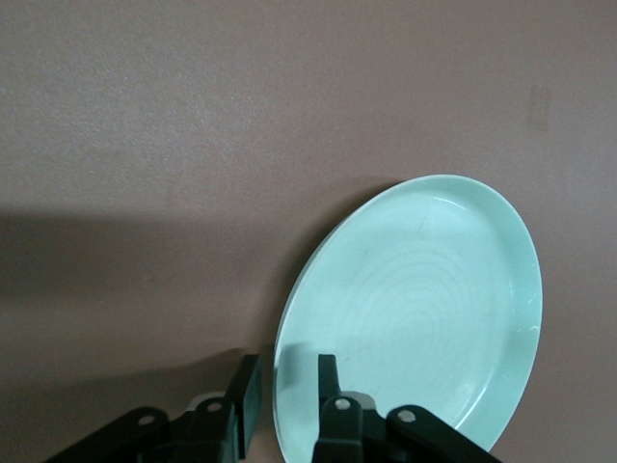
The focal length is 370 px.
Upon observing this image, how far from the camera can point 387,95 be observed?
0.594 feet

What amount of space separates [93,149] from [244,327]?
91 mm

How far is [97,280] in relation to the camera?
134mm

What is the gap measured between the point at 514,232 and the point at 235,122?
0.172m

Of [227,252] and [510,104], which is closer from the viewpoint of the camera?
[227,252]

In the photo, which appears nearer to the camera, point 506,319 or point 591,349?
point 506,319

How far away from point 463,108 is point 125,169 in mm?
174

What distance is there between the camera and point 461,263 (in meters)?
0.219

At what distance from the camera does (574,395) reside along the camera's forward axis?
304 millimetres

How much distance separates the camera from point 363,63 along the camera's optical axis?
0.567 ft

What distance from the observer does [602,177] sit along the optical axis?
0.280 meters

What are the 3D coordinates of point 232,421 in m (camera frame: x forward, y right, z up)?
(0.115, -0.024, -0.057)

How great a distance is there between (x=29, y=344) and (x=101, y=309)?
0.080 feet

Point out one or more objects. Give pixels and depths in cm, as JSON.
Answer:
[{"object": "hollow", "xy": [423, 309], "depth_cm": 21.0}]

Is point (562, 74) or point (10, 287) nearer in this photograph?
point (10, 287)

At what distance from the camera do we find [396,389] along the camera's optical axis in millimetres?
207

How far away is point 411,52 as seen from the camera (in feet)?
0.605

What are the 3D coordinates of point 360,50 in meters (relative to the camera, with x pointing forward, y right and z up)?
(0.171, 0.022, 0.085)
